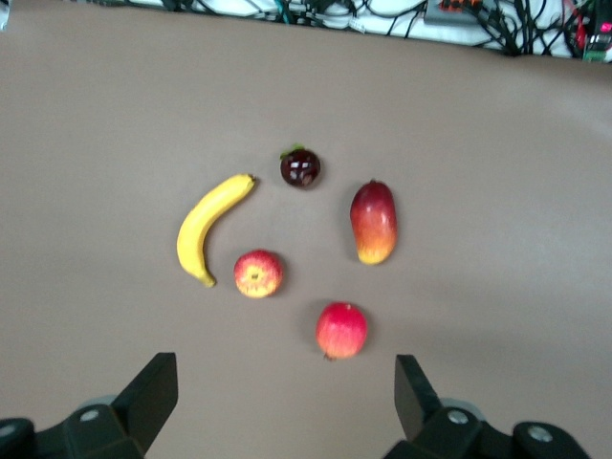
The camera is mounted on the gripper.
### Does nudging the banana at x=226, y=195 toward the left edge of the picture mean closing in on the plain red round fruit at x=340, y=334 sideways?
A) no
B) yes
A)

### Between the claim that the banana at x=226, y=195 is further left than the plain red round fruit at x=340, y=334 and the claim that the plain red round fruit at x=340, y=334 is further left than the banana at x=226, y=195, which is mistaken, the second claim or the first claim?
A) the first claim
B) the second claim
B)

